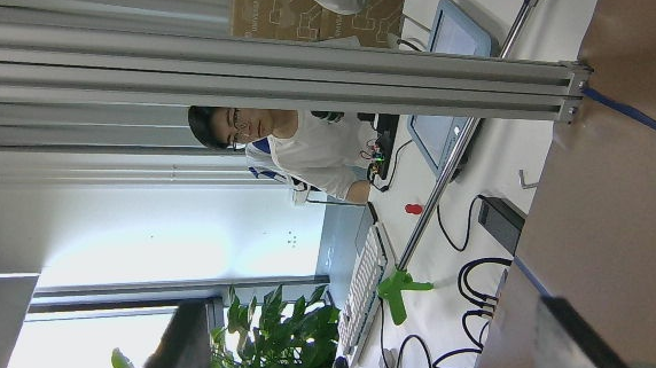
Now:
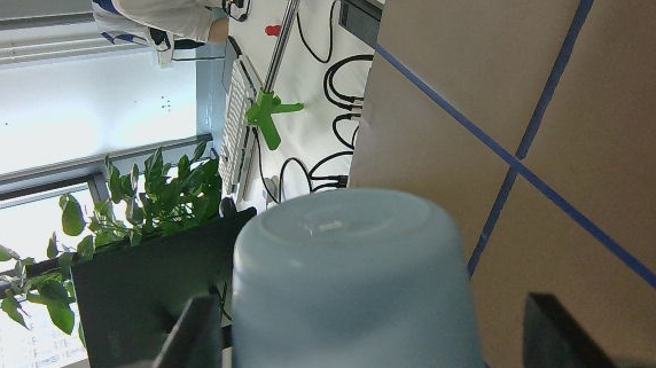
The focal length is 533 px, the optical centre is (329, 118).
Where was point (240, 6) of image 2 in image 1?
[383, 178]
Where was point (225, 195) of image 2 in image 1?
[340, 354]
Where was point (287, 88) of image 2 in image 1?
[419, 265]
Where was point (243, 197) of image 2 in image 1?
[359, 362]
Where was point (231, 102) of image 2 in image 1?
[361, 264]
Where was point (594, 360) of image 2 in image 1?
on the gripper
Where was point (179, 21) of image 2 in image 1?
[324, 178]
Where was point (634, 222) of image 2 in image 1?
out of view
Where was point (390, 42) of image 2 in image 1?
[528, 257]
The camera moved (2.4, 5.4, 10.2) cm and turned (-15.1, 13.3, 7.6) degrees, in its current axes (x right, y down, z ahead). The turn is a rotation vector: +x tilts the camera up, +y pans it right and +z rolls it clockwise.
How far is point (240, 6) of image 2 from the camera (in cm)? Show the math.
In image 1: (383, 178)
Lens distortion: small
Corrected for the turn = (383, 178) rotated by (15.1, -13.3, -7.6) degrees = (256, 37)
Parallax in y = 37 − 6 = 31 px
Pixels from centre = 37 − 118 = -81 px
Depth = (focal length × move down − pixels from centre × move ahead) ÷ parallax = (533 × 5.4 − (-81) × 10.2) ÷ 31 = (2878.2 − (-826.2)) ÷ 31 = 3704.4 ÷ 31 = 119.5 cm
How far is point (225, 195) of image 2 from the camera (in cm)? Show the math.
In image 1: (340, 354)
Lens distortion: small
Corrected for the turn = (340, 354) rotated by (15.1, -13.3, -7.6) degrees = (239, 207)
Parallax in x = 239 − 225 = 14 px
Pixels from centre = 239 − 329 = -90 px
Depth = (focal length × move right − pixels from centre × move ahead) ÷ parallax = (533 × 2.4 − (-90) × 10.2) ÷ 14 = (1279.2 − (-918)) ÷ 14 = 2197.2 ÷ 14 = 156.9 cm
